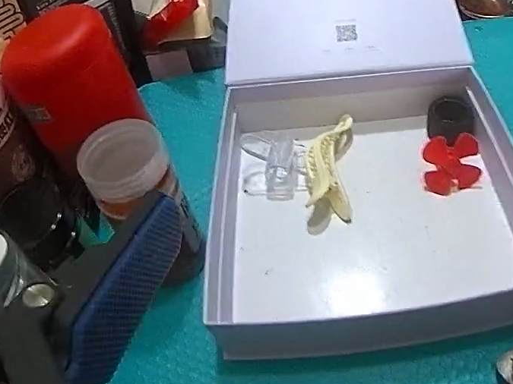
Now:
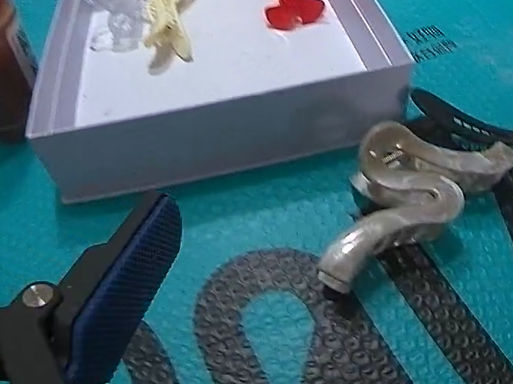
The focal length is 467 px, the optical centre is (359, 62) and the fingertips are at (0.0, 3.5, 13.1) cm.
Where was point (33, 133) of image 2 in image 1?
[209, 317]
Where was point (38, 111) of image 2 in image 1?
[209, 290]
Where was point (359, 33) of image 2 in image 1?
out of view
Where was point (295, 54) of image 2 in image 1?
[452, 223]
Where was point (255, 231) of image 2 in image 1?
out of view
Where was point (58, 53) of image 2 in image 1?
[220, 218]
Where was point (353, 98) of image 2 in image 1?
[507, 302]
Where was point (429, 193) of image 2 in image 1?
out of view
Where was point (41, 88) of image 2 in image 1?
[210, 264]
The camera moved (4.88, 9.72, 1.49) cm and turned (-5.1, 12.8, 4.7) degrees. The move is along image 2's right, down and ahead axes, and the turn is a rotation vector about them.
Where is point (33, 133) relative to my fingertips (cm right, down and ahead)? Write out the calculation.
Match in image 1: (209, 317)
Lens distortion: too large to triangulate
Estimated depth ≈ 20.3 cm
Right of the camera ≈ -17.4 cm
Down from the camera ≈ 3.8 cm
Offset = (right, down, depth) − fingertips = (-17.4, 3.8, 20.3) − (0.0, 3.5, 13.1) = (-17.4, 0.3, 7.2) cm
Between the fingers? no
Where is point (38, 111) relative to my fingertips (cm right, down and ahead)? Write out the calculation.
Match in image 1: (209, 290)
Lens distortion: too large to triangulate
Estimated depth ≈ 21.6 cm
Right of the camera ≈ -18.0 cm
Down from the camera ≈ 2.8 cm
Offset = (right, down, depth) − fingertips = (-18.0, 2.8, 21.6) − (0.0, 3.5, 13.1) = (-18.0, -0.7, 8.5) cm
Between the fingers? no
